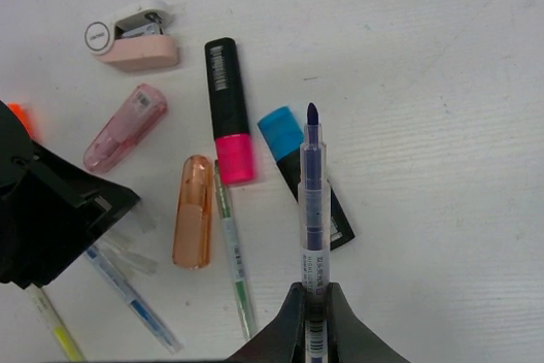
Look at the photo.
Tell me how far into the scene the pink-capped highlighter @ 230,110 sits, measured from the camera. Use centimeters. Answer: 29.0
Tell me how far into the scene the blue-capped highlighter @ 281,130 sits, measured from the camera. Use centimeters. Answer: 28.3
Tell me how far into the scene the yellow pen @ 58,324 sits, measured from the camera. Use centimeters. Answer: 34.2
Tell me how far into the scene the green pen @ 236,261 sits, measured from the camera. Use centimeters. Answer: 30.8
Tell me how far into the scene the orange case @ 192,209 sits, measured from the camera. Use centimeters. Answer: 30.1
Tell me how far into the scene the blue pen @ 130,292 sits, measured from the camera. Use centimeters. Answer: 32.6
